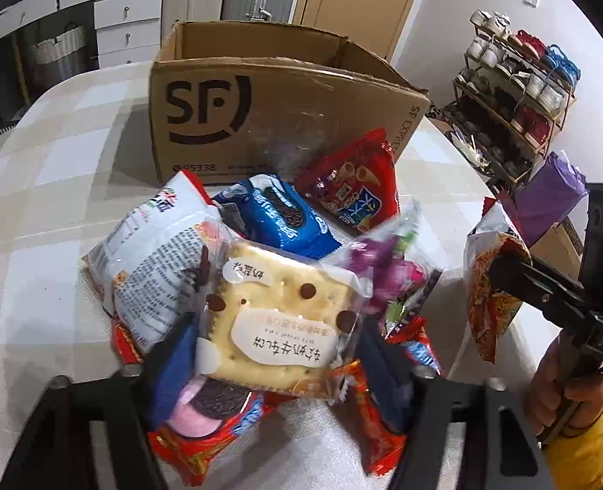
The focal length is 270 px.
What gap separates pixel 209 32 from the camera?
193mm

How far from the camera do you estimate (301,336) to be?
91 mm

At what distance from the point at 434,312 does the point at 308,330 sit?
12.2 cm

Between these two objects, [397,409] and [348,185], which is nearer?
[397,409]

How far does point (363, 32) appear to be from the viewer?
6.680 ft

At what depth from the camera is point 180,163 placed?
0.497 feet

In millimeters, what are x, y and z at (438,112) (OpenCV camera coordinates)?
(1176, -1103, 1846)

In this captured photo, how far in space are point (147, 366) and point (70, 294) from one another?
4.02 inches

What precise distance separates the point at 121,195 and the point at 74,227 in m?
0.044

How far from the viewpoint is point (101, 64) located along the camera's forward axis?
3.124 feet

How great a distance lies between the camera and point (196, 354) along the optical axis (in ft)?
0.290

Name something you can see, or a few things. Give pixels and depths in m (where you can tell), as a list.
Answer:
- blue sandwich-cookie pack [281, 218]: 0.140 m
- checked tablecloth [45, 218]
- white printed bag [154, 257]
- purple wrapper [390, 266]
- open cardboard box [242, 117]: 0.137 m
- red cone-snack bag [355, 187]: 0.163 m

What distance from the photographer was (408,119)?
0.536 ft

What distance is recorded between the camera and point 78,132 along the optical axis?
195 mm

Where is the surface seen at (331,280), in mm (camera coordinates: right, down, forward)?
(11, 12, 95)

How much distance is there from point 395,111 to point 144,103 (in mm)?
274

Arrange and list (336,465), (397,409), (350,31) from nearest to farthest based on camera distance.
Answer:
(397,409) → (336,465) → (350,31)

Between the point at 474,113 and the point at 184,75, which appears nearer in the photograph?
the point at 184,75
